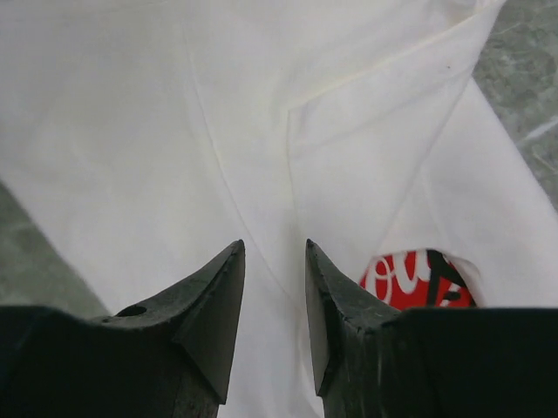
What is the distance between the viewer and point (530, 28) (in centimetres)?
21.1

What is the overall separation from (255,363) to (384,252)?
4.30 inches

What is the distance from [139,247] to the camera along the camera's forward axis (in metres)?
0.208

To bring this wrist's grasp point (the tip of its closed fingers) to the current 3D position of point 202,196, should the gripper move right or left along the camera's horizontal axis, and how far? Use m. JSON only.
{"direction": "left", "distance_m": 0.045}

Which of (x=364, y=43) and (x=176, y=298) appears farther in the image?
(x=364, y=43)

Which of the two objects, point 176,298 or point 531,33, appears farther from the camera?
point 531,33

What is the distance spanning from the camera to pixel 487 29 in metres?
0.202

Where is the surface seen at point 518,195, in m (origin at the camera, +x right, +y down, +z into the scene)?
(0.151, -0.008, 0.220)

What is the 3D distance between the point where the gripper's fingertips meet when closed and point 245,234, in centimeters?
6.5

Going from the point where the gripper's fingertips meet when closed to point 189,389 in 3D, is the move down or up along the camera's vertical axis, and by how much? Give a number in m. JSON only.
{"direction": "down", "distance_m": 0.020}

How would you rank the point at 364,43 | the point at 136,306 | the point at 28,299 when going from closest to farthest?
1. the point at 136,306
2. the point at 364,43
3. the point at 28,299

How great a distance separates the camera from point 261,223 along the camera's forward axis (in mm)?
211

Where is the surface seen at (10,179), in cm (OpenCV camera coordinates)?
(-16.0, -1.6, 19.7)

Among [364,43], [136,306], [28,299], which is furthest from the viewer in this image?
[28,299]

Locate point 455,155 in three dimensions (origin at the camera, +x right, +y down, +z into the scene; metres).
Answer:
(0.106, -0.032, 0.212)

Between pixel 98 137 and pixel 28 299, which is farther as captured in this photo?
pixel 28 299

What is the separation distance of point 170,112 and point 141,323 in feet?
0.525

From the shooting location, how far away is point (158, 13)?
189 millimetres

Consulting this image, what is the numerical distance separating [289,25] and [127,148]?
4.60 inches

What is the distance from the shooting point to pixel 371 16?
0.627 ft

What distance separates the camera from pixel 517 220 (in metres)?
0.223

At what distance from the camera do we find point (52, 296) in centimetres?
21.9

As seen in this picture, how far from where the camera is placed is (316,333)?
0.100 metres

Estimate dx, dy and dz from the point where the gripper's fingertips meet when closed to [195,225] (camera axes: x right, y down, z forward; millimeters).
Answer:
(-50, -7, 59)

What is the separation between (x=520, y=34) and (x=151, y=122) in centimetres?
23.2

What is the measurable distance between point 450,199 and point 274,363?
15.4 centimetres

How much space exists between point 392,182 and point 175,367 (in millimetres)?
177
